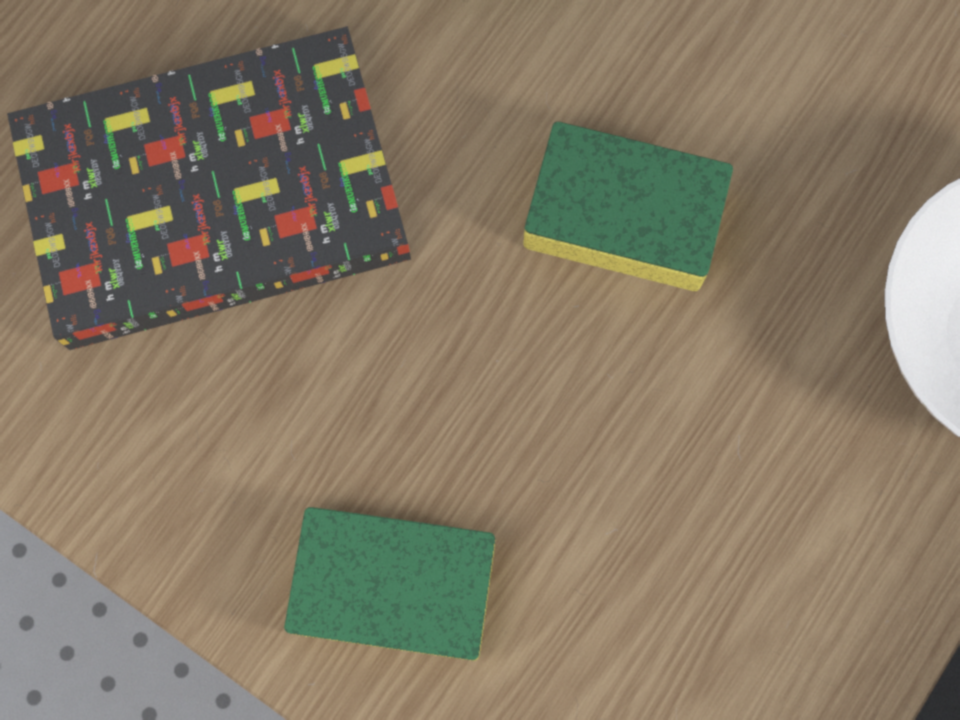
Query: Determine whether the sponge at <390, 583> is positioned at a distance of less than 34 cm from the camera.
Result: no
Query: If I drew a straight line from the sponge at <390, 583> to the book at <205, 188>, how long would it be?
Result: Roughly 25.9 cm.
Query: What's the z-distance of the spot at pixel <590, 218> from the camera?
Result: The camera is 77.6 cm from the spot at pixel <590, 218>.
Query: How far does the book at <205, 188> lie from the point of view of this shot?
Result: Estimated at 78.8 cm.
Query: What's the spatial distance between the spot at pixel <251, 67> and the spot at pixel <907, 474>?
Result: Just about 46.3 cm.
